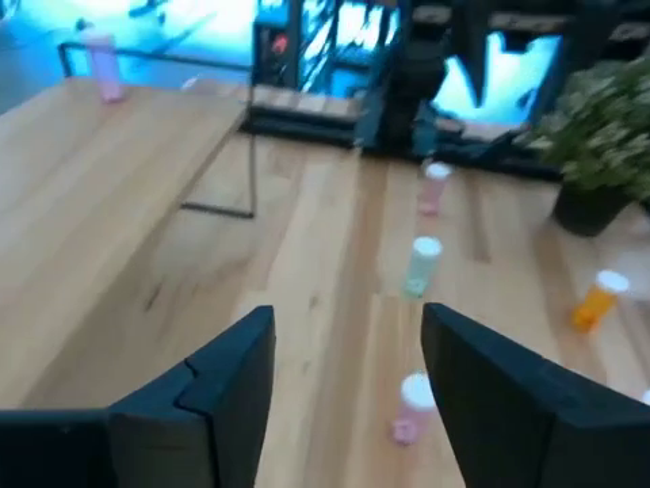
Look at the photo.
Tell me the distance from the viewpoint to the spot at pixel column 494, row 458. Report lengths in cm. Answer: roughly 7.4 cm
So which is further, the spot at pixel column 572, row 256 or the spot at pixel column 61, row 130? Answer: the spot at pixel column 572, row 256
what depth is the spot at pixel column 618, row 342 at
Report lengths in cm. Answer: roughly 44.2 cm
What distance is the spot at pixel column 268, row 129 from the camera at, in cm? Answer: roughly 70.1 cm
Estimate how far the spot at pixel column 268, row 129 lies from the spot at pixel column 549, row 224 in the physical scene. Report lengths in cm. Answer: roughly 43.2 cm
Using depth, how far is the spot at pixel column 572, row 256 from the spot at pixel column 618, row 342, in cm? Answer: roughly 12.8 cm
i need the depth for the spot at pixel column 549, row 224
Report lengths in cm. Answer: roughly 58.9 cm
